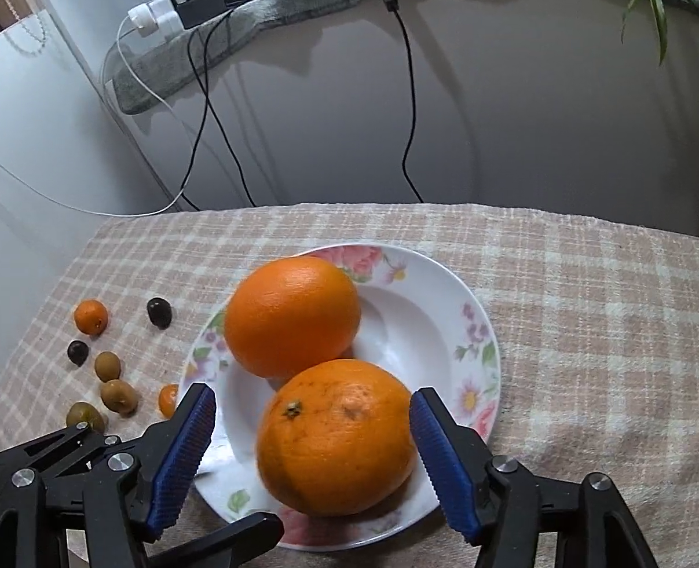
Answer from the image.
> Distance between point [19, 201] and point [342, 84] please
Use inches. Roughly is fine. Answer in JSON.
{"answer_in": 19}
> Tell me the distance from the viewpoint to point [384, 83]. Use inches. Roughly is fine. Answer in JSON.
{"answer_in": 14}
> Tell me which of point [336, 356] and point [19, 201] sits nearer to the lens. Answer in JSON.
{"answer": "point [336, 356]"}
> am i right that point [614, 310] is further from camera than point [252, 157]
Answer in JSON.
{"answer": false}
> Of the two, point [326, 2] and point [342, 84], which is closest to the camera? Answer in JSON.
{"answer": "point [326, 2]"}
